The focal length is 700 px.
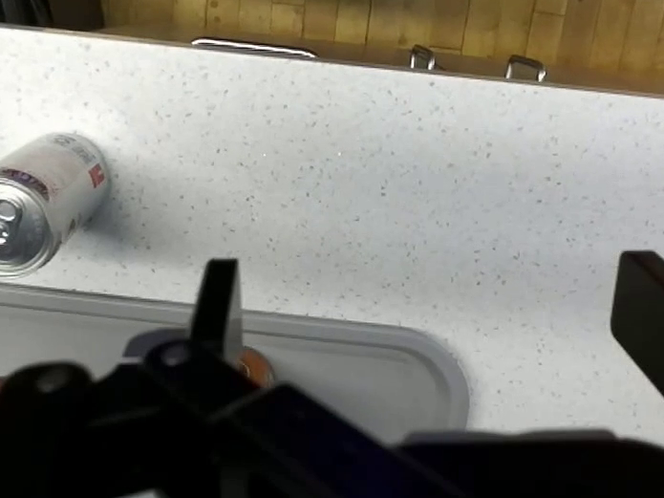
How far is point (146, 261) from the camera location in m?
0.456

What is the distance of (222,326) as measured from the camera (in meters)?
0.128

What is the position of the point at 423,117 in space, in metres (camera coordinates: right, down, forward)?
(0.056, -0.081, 0.431)

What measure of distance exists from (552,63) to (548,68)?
1.1 cm

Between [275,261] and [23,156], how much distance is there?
16.8 centimetres

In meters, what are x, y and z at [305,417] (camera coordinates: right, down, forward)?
(-0.004, 0.022, 0.095)

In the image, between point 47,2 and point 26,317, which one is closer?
point 26,317

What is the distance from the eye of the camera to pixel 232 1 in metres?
1.174

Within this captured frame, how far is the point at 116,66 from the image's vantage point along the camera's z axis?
1.350 feet

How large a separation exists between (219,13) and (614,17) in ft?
2.226

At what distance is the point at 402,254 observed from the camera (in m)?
0.461

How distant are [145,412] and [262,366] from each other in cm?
36.2

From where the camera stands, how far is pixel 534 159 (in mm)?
444

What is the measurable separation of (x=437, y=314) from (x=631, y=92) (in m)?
0.186

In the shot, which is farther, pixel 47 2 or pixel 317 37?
pixel 317 37

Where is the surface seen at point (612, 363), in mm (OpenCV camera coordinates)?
(192, 78, 496)

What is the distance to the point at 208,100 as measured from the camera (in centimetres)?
42.1

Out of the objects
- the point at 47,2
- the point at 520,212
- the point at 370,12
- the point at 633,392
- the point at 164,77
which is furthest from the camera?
the point at 370,12

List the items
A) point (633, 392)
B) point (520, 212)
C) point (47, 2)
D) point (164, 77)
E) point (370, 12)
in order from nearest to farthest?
point (164, 77) → point (520, 212) → point (633, 392) → point (47, 2) → point (370, 12)

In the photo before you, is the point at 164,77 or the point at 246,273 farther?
the point at 246,273

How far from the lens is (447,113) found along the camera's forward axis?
0.431 meters

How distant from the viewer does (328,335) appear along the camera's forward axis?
47.5 cm

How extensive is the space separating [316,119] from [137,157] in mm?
115
